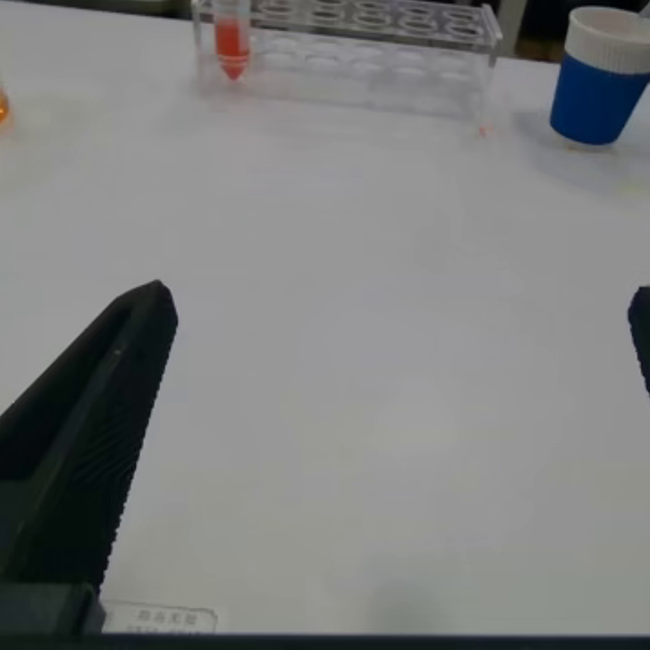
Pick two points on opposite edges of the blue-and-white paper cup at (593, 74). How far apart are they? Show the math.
True size ≈ 6.3 cm
Edges: (562, 68), (645, 85)
Apparent size = √((645 - 562)² + (85 - 68)²) = 85 px
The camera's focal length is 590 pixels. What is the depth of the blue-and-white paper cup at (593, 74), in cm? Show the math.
Distance from the camera = focal length · true size / apparent size = 590 · 6.3 / 85 = 43.7 cm
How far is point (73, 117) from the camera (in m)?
0.45
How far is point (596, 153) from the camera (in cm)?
48.2
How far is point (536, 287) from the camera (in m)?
0.35
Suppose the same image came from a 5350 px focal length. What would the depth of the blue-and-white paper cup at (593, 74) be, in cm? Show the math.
Distance from the camera = focal length · true size / apparent size = 5350 · 6.3 / 85 = 396.5 cm
